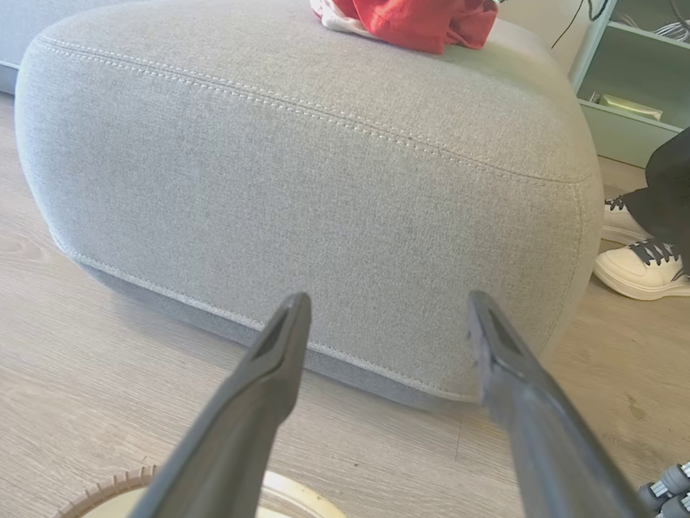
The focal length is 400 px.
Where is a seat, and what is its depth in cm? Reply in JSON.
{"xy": [306, 188], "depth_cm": 30.7}
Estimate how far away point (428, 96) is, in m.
0.311
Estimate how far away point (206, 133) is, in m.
0.311
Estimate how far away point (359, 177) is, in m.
0.295
